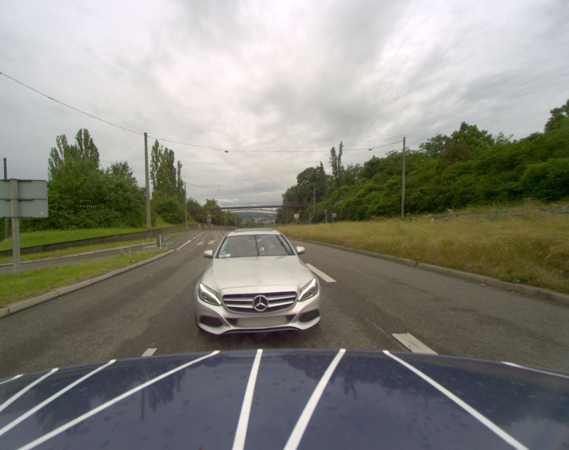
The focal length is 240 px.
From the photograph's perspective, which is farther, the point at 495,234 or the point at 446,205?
the point at 446,205

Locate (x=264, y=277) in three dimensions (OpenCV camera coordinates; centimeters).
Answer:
(-32, 78, 362)

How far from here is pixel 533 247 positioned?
6.47m

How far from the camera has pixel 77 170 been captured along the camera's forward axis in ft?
93.3

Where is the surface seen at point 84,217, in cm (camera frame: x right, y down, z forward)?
(-2175, -83, 2446)

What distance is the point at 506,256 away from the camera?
6381mm

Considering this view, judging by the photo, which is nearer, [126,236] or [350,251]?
[350,251]

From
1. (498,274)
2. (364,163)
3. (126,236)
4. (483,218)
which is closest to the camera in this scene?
(498,274)

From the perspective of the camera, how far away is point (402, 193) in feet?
118

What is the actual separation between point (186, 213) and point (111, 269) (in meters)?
47.2

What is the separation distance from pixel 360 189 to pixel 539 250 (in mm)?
56065

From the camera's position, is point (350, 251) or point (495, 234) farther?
point (350, 251)

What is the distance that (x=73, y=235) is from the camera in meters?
19.8

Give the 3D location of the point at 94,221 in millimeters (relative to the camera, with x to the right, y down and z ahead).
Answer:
(-21421, -353, 25391)

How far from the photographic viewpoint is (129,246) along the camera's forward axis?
20003mm

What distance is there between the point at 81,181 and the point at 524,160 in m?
44.5

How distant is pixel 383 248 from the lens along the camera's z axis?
11.0 metres

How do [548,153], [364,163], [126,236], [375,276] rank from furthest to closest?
[364,163]
[548,153]
[126,236]
[375,276]

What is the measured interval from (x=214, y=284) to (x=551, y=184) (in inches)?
1106

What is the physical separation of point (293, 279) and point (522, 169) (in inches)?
1195

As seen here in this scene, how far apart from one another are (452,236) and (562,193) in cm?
1972

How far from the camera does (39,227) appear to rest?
22.9 metres

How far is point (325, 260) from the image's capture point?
10.8 m
